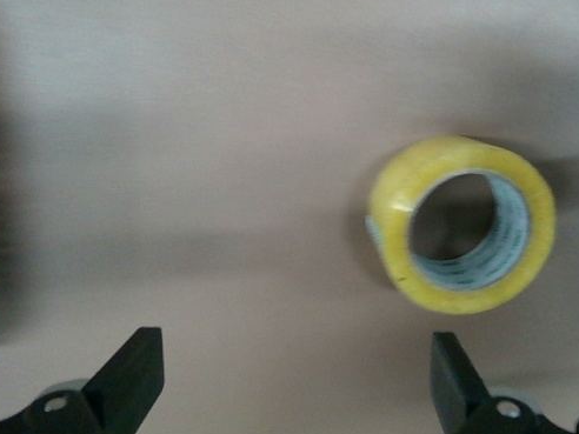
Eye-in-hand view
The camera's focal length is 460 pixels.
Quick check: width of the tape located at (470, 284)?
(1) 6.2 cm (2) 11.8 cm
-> (2)
